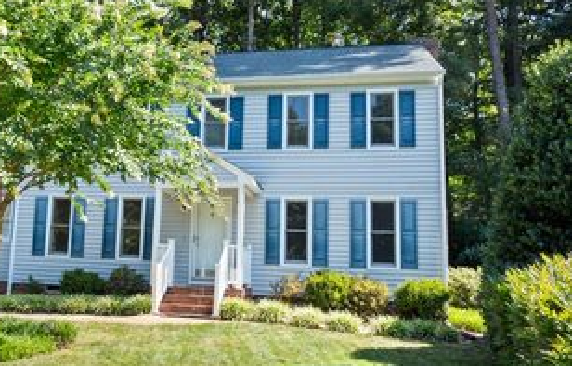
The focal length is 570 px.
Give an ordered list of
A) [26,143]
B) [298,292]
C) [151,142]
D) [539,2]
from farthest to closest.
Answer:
[539,2] > [298,292] > [151,142] > [26,143]

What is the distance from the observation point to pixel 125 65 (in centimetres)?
709

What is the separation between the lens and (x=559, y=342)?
398 cm

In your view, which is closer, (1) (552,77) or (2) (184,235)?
(1) (552,77)

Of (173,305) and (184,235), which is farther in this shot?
(184,235)

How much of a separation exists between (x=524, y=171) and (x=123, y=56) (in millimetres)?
5410

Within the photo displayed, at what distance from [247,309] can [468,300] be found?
6427 millimetres

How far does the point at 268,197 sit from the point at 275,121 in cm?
206

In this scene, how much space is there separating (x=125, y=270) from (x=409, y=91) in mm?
8386

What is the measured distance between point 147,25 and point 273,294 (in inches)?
293

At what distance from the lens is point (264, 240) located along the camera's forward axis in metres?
14.5

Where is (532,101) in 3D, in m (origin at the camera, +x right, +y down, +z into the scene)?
(3.22, -1.11, 8.29)

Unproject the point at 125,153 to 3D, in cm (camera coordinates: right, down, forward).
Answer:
(-218, -40, 736)

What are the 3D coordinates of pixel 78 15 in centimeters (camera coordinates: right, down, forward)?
(-280, -225, 722)

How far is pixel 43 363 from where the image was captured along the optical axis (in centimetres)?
676

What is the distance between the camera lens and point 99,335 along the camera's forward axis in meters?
8.86

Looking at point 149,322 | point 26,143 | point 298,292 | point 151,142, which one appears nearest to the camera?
point 26,143

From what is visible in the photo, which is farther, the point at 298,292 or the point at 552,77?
the point at 298,292

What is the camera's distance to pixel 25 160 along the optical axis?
673 cm

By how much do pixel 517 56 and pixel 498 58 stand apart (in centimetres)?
425

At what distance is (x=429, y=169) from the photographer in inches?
569

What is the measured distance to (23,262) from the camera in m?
14.6

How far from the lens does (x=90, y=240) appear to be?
1450 centimetres
